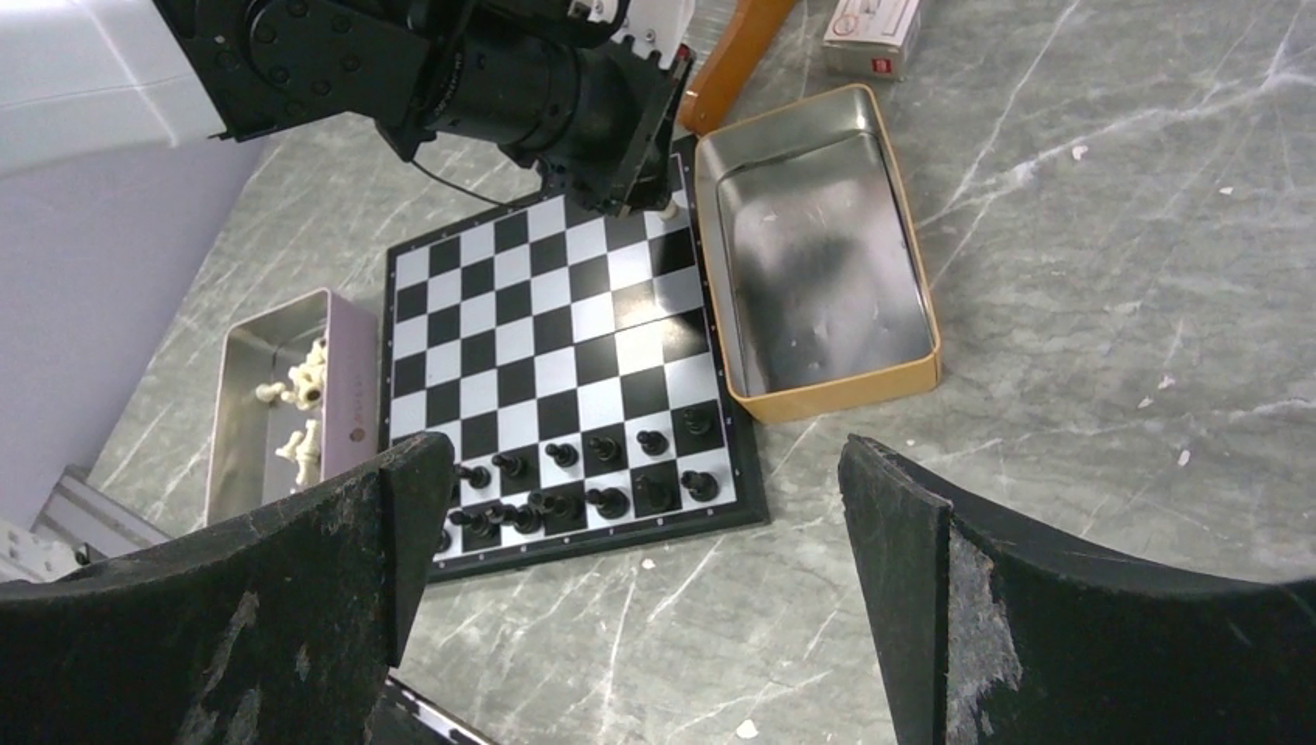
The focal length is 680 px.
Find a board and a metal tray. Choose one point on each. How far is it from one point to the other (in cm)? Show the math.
Board: pixel (550, 329), depth: about 47.9 cm
Metal tray: pixel (810, 247), depth: about 44.1 cm
Difference in the image plane: about 18.5 cm
Depth difference = 47.9 - 44.1 = 3.8 cm
Distance = sqrt(difference in the image plane^2 + depth difference^2) = sqrt(18.5^2 + 3.8^2) = 18.9 cm
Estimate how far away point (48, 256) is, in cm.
60.4
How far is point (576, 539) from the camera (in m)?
0.418
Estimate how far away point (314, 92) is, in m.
0.238
